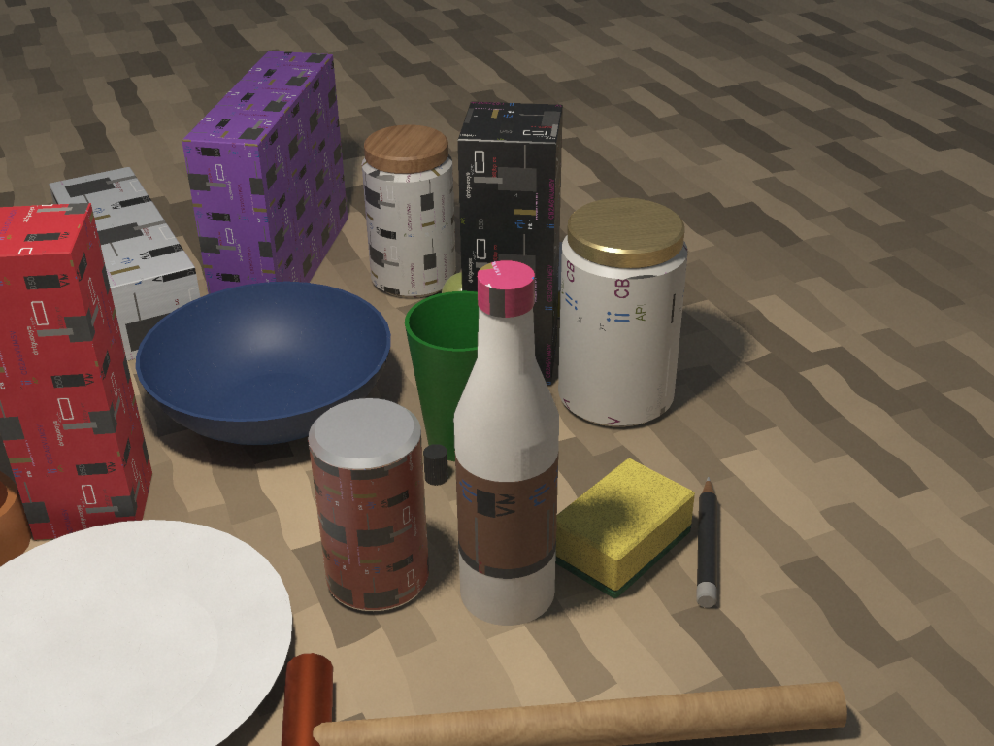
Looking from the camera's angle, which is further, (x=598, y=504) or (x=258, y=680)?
(x=598, y=504)

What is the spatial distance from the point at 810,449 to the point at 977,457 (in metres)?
0.120

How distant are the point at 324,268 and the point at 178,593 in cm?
42.0

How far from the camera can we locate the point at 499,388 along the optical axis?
2.087 feet

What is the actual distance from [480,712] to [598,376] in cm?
29.6

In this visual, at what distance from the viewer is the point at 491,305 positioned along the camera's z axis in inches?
24.09

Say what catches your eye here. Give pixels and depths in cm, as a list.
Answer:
- box (269,173): 93.9 cm

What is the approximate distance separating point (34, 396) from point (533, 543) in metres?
0.319

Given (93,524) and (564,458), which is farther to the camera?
(564,458)

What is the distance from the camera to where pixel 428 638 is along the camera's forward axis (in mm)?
716

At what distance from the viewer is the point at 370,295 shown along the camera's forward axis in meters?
1.047

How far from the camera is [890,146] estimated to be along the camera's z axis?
4.266 feet

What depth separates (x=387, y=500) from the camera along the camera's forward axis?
0.682 meters

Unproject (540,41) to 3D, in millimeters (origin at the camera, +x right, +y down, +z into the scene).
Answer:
(58, -448, 1589)

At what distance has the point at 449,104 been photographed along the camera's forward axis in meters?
1.410

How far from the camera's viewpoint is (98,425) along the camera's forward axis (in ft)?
2.430

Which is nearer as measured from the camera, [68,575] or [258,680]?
[258,680]

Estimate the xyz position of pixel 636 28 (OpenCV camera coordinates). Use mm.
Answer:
(193, -476, 1628)
